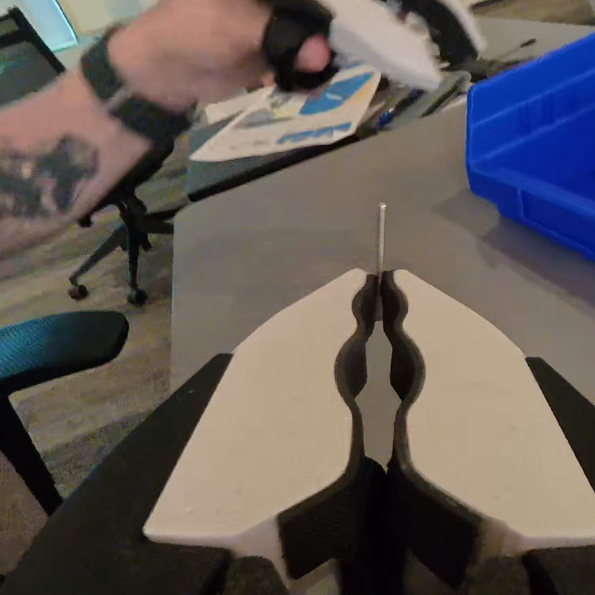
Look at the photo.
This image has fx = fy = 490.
need distance the point at [139, 169] to the point at [410, 145]
Use cm. Answer: I'd say 162.8 centimeters.
how far away is the point at [402, 111] from the camera in this shot
Use cm. Answer: That's 69.9 centimeters.
Report the depth difference of the point at [410, 145] with respect to the point at [563, 485]. Use cm. Answer: Close to 48.9 centimeters.
I want to know how far the point at [330, 182] is from the camera. Use cm. Answer: Close to 54.2 centimeters.
